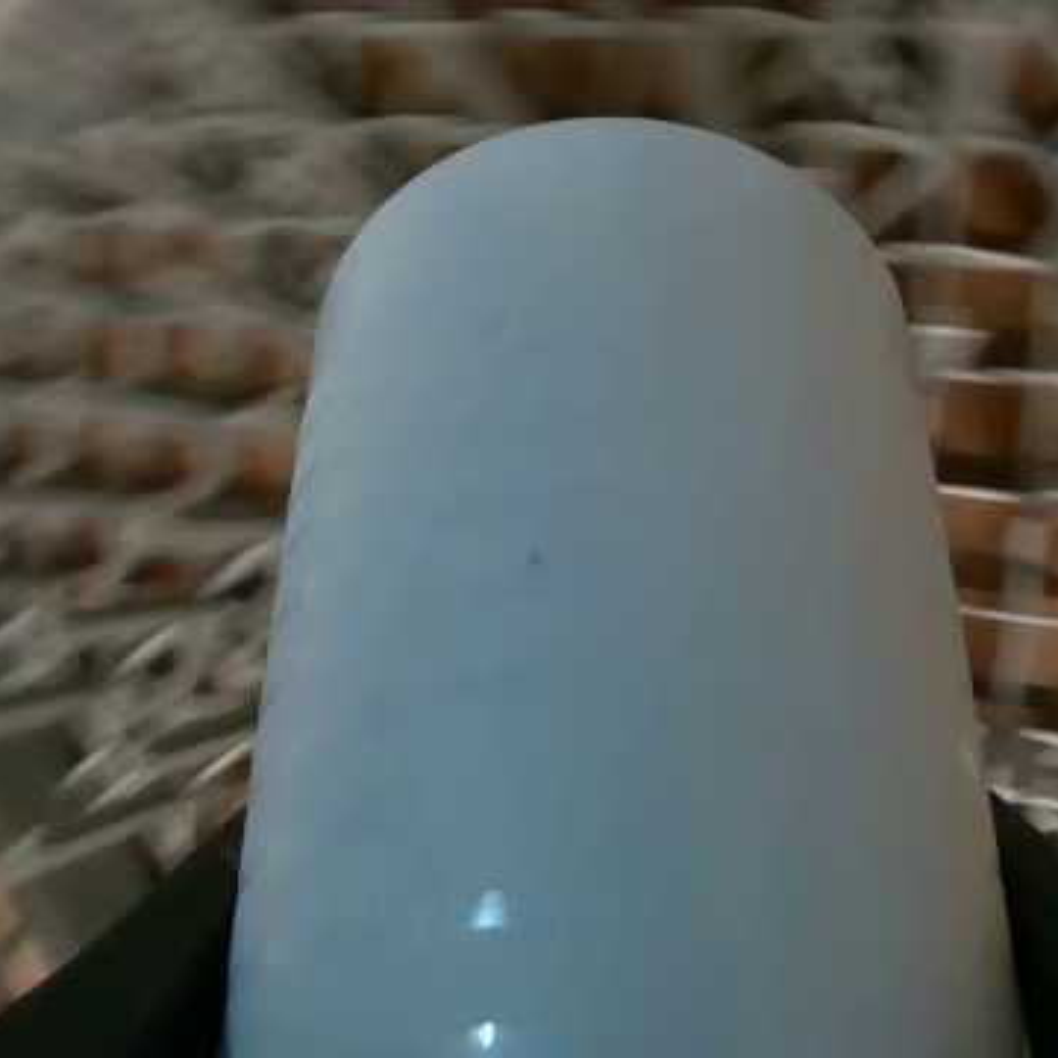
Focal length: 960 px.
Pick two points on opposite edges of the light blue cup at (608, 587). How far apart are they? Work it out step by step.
Real size ~ 5.9 cm
Opposite edges: (277, 587), (950, 587)
Size in pixels = 950 - 277 = 673 px
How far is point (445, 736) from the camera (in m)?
0.065
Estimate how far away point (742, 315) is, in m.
0.080
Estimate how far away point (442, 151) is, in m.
0.347
